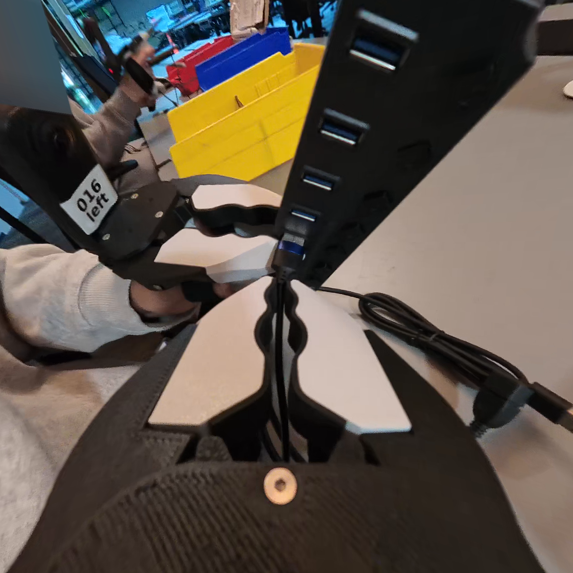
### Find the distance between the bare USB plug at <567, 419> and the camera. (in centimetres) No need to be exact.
Approx. 14 cm

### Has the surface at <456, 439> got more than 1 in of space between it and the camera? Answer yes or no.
Yes

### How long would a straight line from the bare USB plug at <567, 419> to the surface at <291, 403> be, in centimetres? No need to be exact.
Approx. 15 cm

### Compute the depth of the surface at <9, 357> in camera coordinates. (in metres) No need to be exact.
Approx. 0.26 m

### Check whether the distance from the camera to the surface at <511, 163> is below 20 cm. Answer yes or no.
No

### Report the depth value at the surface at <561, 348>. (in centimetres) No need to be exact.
Approx. 18 cm

